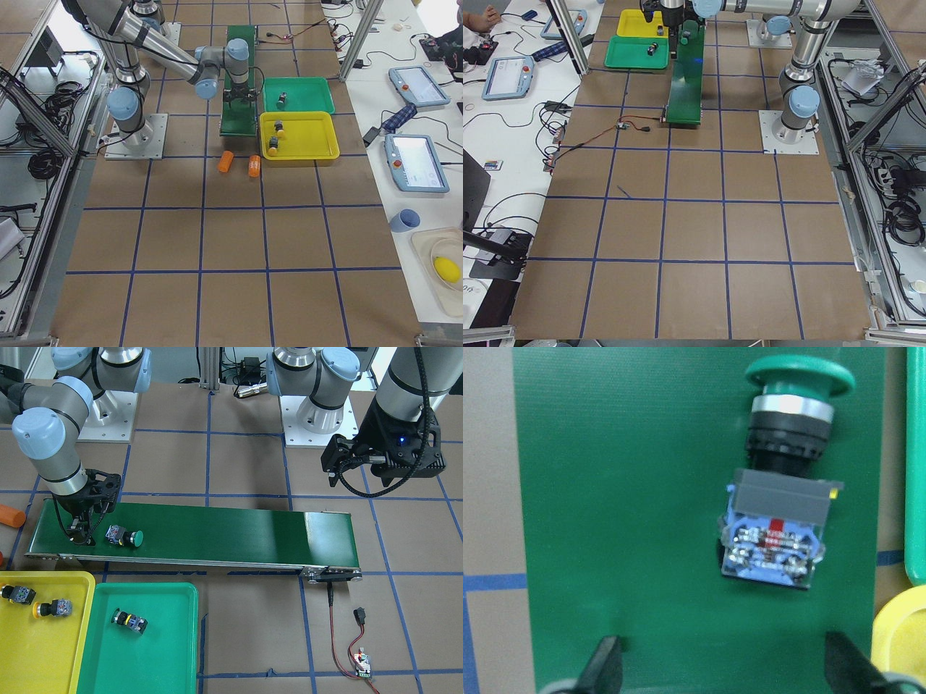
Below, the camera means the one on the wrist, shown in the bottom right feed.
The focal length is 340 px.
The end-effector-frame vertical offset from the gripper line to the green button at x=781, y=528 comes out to 2 inches up.
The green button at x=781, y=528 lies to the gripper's right.
